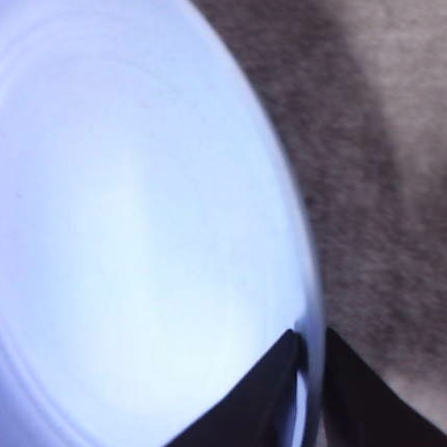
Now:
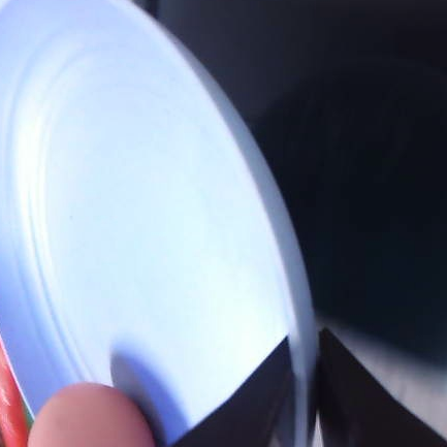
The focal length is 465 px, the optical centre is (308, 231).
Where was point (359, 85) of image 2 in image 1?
out of view
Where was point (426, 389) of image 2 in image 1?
out of view
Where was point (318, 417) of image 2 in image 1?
on the gripper
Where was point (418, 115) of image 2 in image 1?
out of view
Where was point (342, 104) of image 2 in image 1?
out of view
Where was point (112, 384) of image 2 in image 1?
out of view
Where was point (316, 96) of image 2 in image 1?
out of view
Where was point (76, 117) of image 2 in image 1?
out of view
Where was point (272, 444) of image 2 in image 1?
on the gripper
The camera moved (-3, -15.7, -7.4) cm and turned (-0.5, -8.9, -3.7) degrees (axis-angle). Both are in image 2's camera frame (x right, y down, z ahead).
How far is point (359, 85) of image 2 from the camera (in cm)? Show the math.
Match in image 1: out of view, so can't triangulate
Estimated depth ≈ 17.6 cm
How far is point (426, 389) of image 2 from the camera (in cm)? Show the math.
Match in image 1: out of view, so can't triangulate
Estimated depth ≈ 18.0 cm
